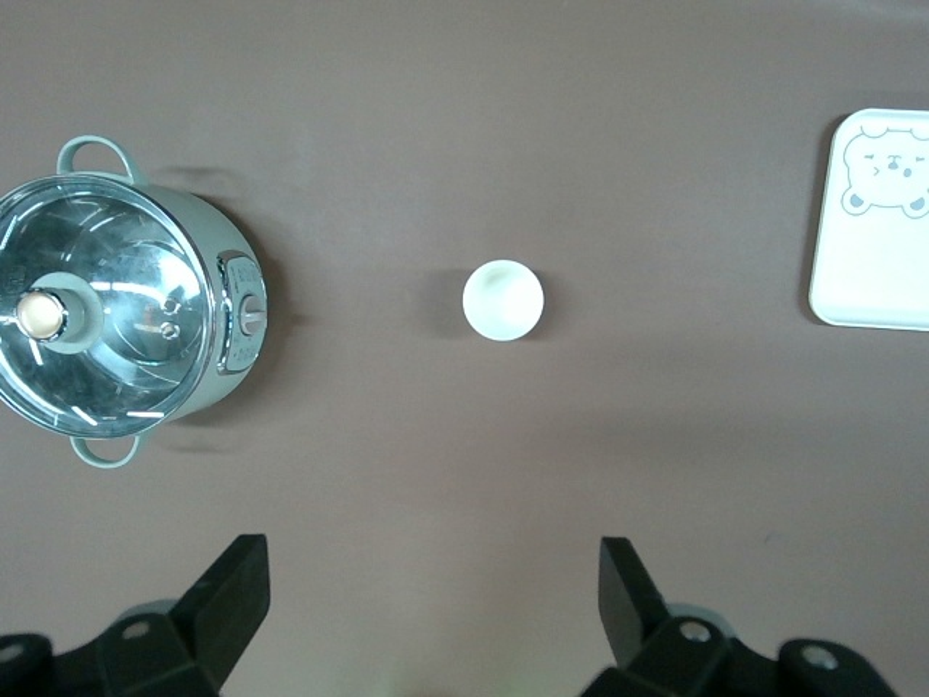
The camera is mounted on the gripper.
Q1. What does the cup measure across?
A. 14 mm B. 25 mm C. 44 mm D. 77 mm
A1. D

